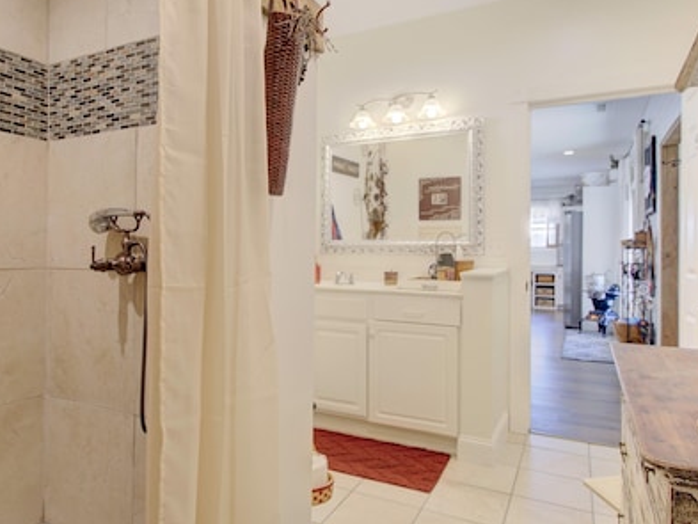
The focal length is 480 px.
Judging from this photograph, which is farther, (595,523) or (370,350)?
(370,350)

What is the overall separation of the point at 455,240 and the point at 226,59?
2447 mm

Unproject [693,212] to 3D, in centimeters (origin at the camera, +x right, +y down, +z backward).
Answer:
(172, -25, -259)

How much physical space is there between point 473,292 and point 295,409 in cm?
155

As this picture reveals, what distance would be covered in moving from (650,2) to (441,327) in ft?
6.89

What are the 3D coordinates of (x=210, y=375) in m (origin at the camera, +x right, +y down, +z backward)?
(-0.30, 0.24, -1.01)

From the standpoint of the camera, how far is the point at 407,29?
3289mm

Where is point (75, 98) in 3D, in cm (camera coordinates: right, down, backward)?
(-106, -63, -176)

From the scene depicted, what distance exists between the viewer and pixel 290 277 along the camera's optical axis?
55.3 inches

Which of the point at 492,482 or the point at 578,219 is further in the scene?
the point at 578,219

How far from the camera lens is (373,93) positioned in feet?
11.3

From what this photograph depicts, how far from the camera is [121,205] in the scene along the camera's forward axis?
1.64m

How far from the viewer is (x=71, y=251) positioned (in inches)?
69.5

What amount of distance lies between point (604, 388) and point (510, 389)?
5.36 feet

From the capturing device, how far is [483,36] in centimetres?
309

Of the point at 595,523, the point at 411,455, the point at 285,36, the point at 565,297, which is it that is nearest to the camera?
the point at 285,36

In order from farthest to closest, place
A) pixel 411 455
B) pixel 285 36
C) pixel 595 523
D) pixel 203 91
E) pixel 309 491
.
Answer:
pixel 411 455
pixel 595 523
pixel 309 491
pixel 285 36
pixel 203 91

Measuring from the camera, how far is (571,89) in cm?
288

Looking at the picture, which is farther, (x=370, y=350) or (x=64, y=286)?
(x=370, y=350)

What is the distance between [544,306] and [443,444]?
327 inches

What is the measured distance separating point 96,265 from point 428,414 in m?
2.01

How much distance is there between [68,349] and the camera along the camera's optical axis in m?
1.77

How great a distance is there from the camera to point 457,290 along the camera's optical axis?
2.92 metres
